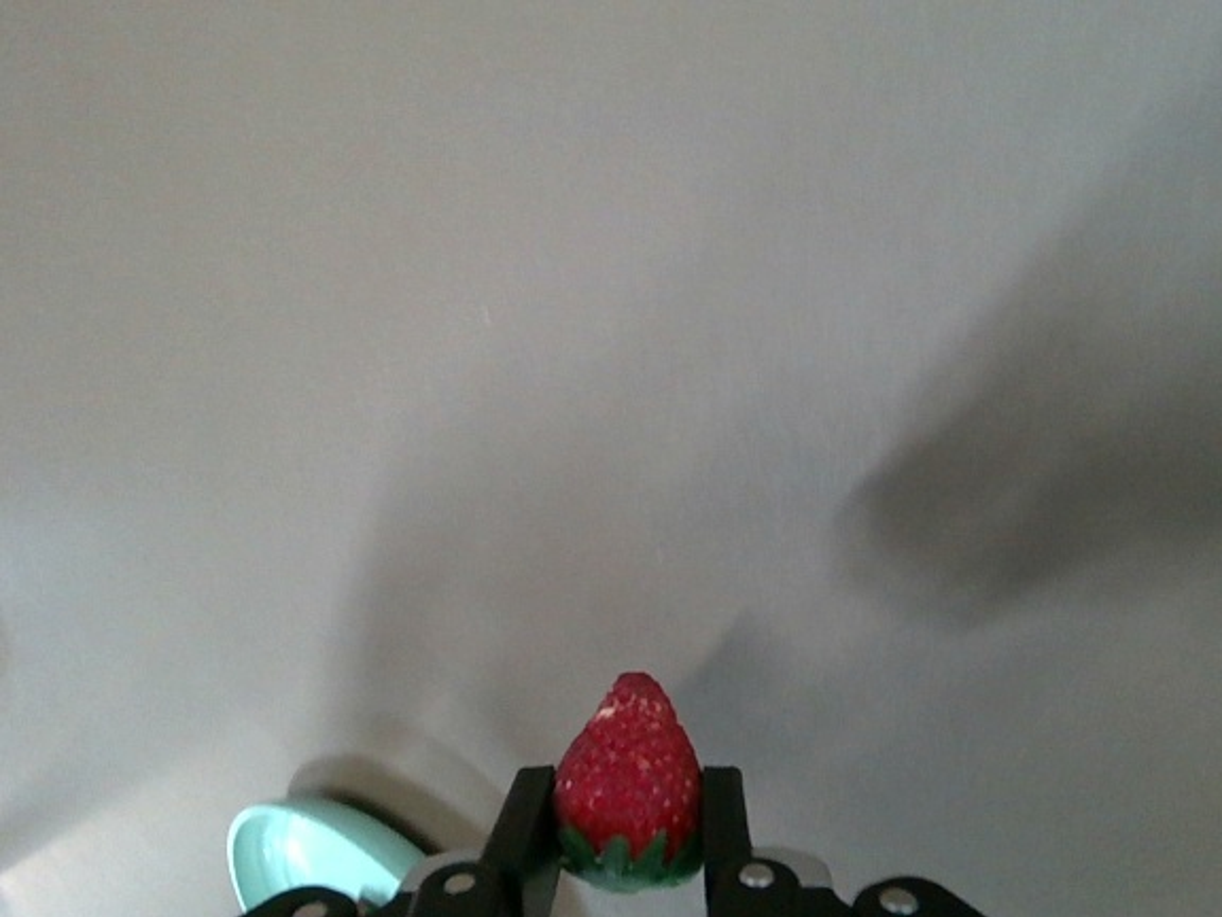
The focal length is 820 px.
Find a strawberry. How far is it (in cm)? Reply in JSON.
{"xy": [629, 775], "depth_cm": 14.4}
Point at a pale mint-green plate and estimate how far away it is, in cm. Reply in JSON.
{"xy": [289, 843], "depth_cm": 39.0}
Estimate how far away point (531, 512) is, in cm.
25.1
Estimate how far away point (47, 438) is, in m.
0.388
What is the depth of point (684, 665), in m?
0.243
